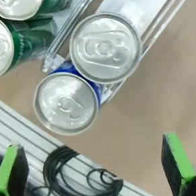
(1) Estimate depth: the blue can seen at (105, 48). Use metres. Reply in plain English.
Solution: The depth of the blue can seen at (105, 48) is 0.165 m.
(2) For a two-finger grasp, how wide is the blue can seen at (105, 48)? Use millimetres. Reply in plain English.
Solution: Edge to edge, the blue can seen at (105, 48) spans 50 mm.
